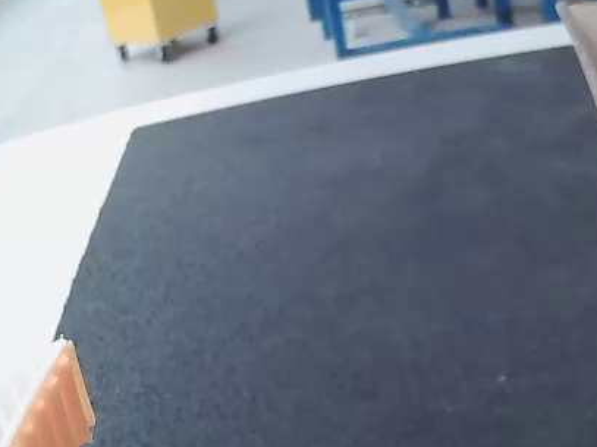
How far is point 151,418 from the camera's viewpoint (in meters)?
0.451

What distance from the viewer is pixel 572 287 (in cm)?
48.3

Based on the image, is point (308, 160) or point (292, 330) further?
point (308, 160)

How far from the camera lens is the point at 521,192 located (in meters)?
0.617

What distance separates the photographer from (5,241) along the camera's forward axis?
2.467 ft

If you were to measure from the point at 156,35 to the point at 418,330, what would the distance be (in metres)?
4.149

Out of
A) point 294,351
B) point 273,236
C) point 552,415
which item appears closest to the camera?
point 552,415

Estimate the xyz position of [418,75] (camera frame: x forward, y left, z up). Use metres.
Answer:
(0.959, -0.143, 0.179)

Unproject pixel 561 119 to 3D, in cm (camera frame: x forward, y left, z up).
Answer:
(74.3, -25.0, 10.1)

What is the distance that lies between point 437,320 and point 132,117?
2.200 feet

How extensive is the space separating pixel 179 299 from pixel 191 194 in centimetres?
19.8

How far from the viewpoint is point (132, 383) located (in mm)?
488

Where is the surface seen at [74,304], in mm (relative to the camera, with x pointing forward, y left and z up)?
(599, 176, -61)

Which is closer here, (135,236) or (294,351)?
(294,351)

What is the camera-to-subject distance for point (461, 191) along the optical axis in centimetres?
64.3

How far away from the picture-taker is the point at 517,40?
1031 millimetres

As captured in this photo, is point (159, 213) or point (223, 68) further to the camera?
point (223, 68)

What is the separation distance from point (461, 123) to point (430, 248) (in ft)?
0.820

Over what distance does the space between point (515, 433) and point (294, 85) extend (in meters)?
0.707

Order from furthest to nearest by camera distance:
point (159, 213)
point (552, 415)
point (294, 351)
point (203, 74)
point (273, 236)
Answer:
point (203, 74), point (159, 213), point (273, 236), point (294, 351), point (552, 415)

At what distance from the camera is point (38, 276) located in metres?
0.663

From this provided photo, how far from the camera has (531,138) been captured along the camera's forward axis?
71.3 cm

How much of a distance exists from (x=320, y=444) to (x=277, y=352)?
94mm
